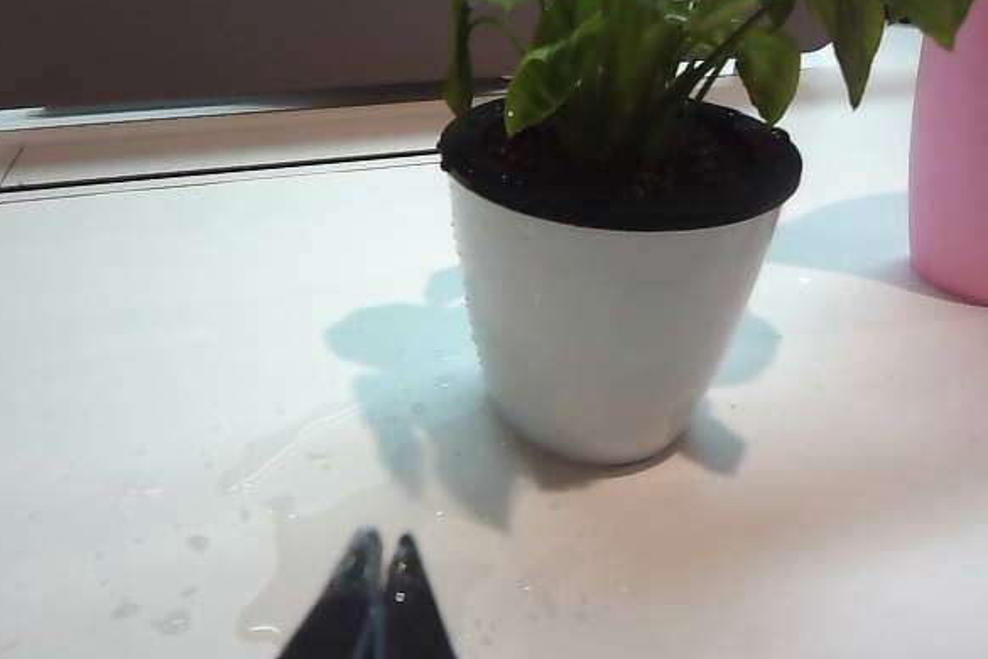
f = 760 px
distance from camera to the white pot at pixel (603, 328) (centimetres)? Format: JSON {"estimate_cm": 26.7}
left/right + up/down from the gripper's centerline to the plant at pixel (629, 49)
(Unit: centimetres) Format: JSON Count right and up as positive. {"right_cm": 6.5, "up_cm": 1.3}
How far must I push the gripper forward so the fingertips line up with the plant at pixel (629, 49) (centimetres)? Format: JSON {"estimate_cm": 20.3}
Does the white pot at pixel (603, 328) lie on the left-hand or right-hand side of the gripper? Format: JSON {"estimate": "right"}
